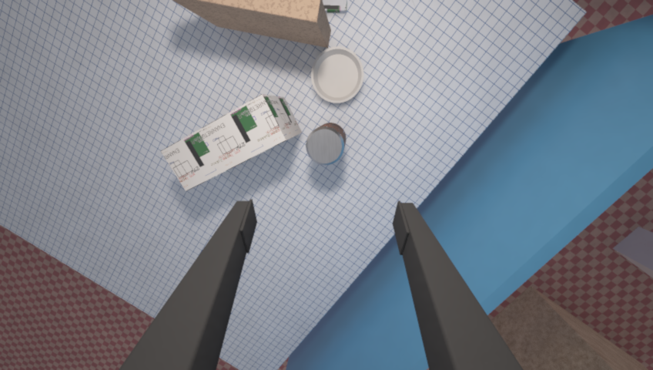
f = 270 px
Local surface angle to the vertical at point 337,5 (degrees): 90 degrees
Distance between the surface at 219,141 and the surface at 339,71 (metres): 0.266m
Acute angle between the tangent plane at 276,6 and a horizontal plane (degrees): 0 degrees
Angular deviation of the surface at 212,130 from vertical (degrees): 90 degrees
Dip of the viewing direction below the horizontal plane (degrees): 73 degrees
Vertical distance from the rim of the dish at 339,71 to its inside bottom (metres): 0.017m
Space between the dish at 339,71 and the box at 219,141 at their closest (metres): 0.065m
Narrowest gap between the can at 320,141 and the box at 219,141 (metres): 0.029m
